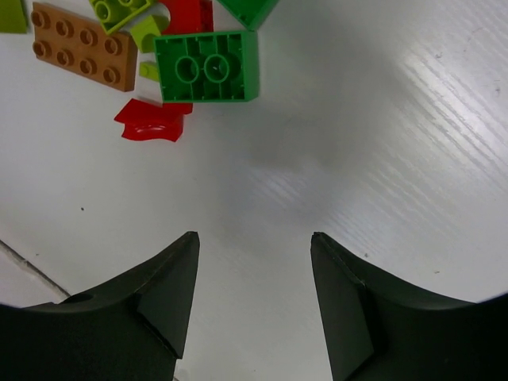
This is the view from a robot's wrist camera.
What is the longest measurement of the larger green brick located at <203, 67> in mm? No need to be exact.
50 mm
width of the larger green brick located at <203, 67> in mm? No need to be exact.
31 mm
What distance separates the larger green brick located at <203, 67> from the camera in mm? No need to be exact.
154 mm
